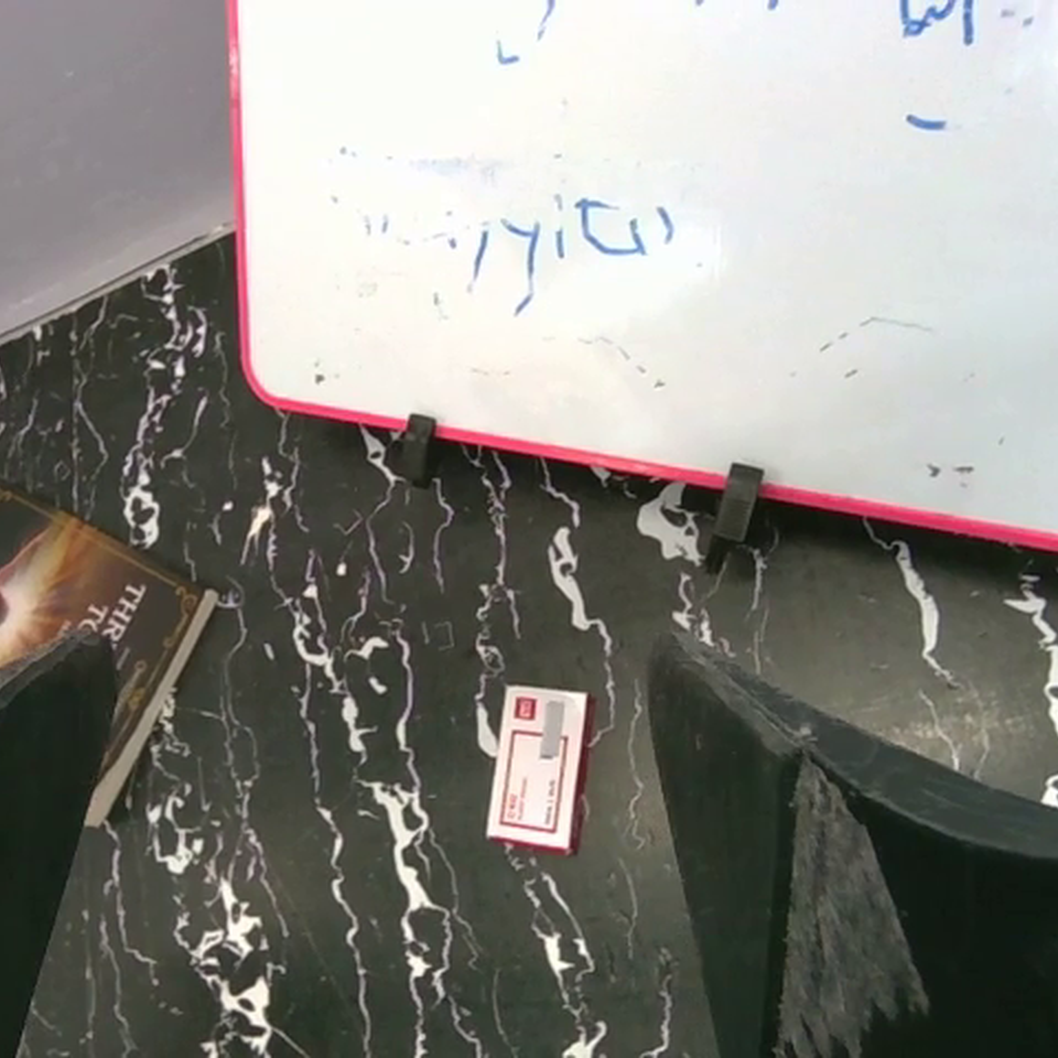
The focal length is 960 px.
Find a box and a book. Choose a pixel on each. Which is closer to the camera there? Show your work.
Box: pixel (543, 715), depth ≈ 43.6 cm
Book: pixel (36, 578), depth ≈ 59.3 cm
Compare the depths: 43.6 < 59.3
Closer to the camera: box
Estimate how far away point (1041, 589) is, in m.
0.379
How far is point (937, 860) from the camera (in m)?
0.066
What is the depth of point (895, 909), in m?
0.073
